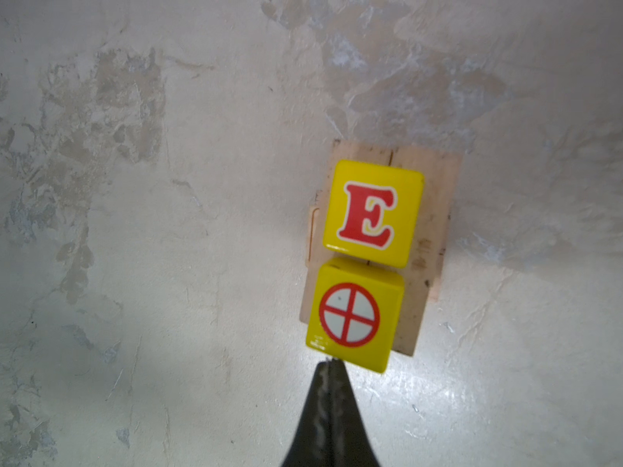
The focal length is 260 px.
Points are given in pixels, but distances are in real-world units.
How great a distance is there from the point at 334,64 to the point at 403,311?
14.1cm

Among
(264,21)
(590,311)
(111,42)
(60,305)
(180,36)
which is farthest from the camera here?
(60,305)

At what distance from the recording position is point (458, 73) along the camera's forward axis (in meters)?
0.138

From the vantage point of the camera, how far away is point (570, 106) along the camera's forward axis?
0.399ft

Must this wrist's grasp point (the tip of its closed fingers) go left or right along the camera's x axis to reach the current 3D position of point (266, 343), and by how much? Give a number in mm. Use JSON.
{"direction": "left", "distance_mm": 37}

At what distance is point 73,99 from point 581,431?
1.371ft

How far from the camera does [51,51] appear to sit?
0.243 meters

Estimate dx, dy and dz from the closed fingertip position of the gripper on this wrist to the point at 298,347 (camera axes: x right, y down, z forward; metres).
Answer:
(-0.014, 0.025, 0.090)

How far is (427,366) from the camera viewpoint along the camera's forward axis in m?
0.156

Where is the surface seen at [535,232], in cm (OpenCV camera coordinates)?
(11.9, 0.0, 13.1)

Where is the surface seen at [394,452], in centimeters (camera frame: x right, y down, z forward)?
(5.4, 13.2, 16.7)

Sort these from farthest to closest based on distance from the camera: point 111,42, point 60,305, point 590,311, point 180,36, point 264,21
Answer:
point 60,305 → point 111,42 → point 180,36 → point 264,21 → point 590,311

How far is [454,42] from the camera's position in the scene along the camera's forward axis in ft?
0.449

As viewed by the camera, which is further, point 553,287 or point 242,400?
point 242,400

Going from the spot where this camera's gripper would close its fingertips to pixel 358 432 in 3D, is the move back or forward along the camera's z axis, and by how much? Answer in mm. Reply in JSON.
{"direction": "back", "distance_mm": 31}

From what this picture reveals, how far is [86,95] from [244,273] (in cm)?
19.9

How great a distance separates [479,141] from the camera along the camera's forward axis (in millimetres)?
137

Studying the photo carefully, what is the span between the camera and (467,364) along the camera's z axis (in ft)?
0.485

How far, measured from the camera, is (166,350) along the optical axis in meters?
0.225

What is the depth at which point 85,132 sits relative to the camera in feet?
0.777

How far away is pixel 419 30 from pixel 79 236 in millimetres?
307

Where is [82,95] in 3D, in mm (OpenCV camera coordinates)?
(-192, -109, 235)

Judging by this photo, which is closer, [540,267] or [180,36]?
[540,267]

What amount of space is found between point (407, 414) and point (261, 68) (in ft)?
0.751

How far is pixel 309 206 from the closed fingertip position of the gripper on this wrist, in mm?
103

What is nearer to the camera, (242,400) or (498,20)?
(498,20)

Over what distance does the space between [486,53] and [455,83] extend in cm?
1.9
